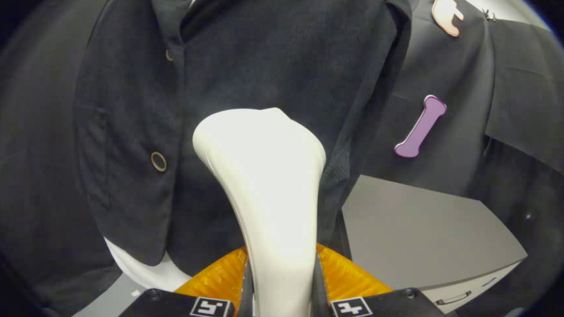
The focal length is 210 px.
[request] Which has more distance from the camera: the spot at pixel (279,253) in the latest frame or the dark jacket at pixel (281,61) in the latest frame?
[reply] the dark jacket at pixel (281,61) in the latest frame
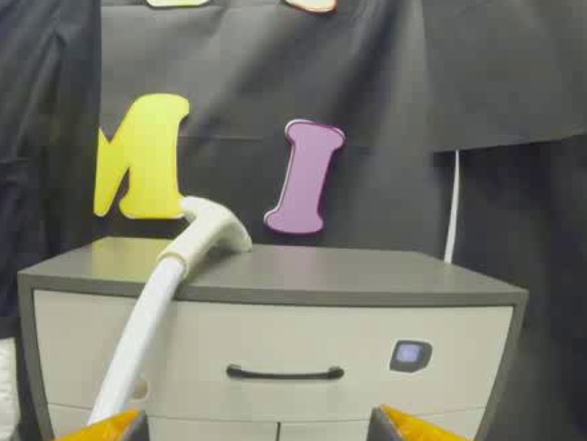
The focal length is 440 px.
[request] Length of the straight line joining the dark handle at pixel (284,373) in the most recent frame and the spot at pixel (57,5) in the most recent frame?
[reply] 23.2 inches
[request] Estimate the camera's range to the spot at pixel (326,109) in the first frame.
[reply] 7.4 inches
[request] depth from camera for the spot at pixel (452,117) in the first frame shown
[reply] 26.0 inches
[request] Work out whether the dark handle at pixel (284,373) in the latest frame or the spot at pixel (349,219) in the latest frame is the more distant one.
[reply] the spot at pixel (349,219) in the latest frame
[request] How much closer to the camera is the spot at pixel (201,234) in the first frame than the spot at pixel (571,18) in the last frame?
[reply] 13.2 inches
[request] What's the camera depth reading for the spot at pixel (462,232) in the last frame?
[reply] 40.0 inches
